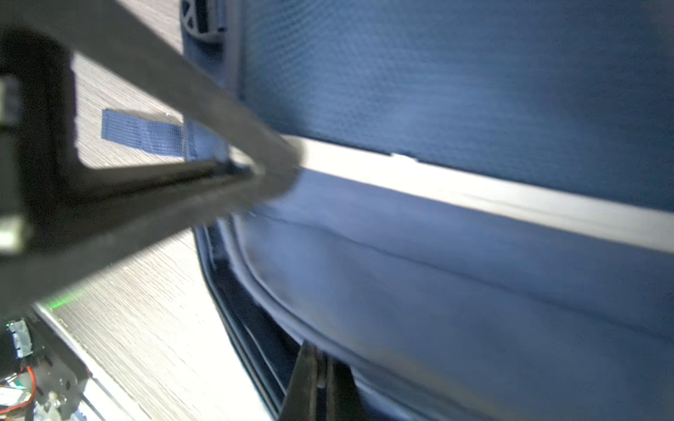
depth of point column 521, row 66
I'd estimate 0.051 m.
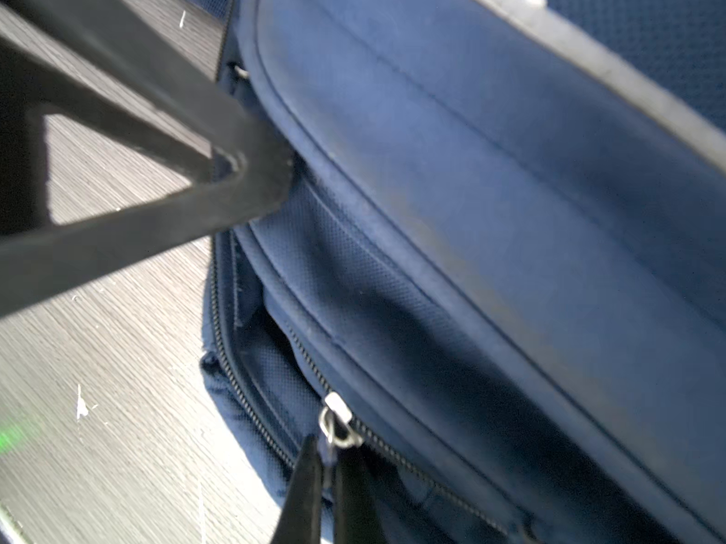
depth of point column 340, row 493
I'd estimate 0.069 m.
